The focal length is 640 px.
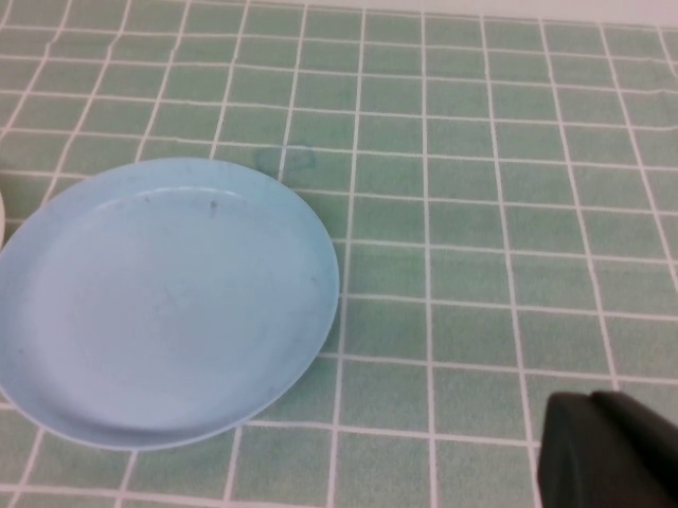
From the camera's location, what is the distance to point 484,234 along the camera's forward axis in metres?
0.408

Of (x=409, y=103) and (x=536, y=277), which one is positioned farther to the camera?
(x=409, y=103)

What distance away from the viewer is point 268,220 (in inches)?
16.01

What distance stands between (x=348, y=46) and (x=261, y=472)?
354mm

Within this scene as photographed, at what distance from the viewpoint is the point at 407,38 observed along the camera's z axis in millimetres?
532

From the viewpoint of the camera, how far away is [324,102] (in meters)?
0.482

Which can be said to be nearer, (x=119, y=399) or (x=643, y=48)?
(x=119, y=399)

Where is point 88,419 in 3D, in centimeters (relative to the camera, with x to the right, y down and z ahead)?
(-12.1, 7.9, 32.3)

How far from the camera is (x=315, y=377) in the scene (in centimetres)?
34.3

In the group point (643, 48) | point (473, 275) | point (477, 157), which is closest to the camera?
point (473, 275)

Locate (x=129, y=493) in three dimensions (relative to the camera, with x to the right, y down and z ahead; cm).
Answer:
(-9.4, 10.9, 30.5)

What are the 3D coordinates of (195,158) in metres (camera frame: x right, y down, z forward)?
(-0.088, -0.069, 0.418)

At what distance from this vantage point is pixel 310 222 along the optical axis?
15.34 inches

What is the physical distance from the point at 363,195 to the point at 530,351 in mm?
147

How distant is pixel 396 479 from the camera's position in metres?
0.312

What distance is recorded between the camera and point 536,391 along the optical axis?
1.126 feet

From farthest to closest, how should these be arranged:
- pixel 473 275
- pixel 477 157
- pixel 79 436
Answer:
pixel 477 157 > pixel 473 275 > pixel 79 436

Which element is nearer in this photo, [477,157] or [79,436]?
[79,436]

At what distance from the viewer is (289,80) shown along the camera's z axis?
0.495 m

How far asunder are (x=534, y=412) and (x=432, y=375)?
0.180 ft

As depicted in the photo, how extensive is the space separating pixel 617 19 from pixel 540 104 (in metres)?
0.138

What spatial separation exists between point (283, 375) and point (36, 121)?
27.4cm

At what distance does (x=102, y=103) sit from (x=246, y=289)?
203 mm
